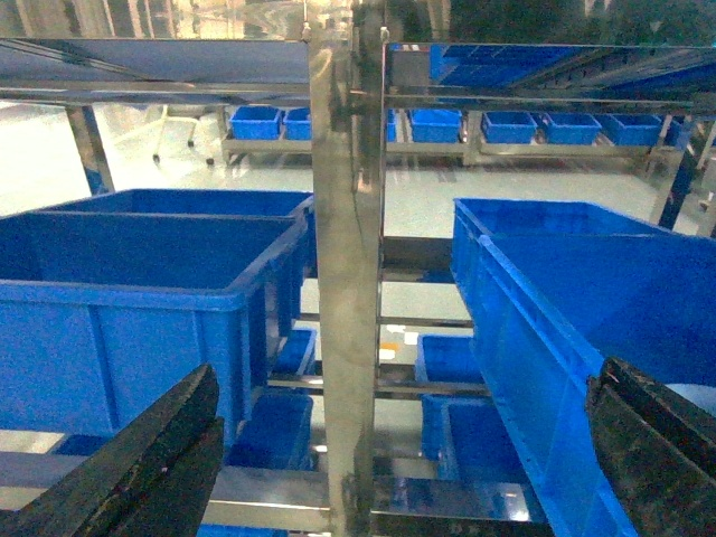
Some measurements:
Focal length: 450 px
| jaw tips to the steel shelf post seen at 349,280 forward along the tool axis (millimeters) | 165 |
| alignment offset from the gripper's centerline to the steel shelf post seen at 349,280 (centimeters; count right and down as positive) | -2, 7 |
